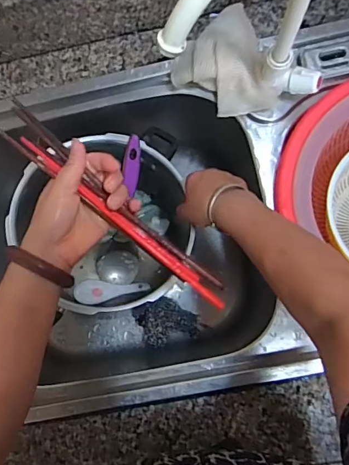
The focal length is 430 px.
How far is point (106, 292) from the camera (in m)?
0.715
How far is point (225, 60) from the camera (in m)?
0.535
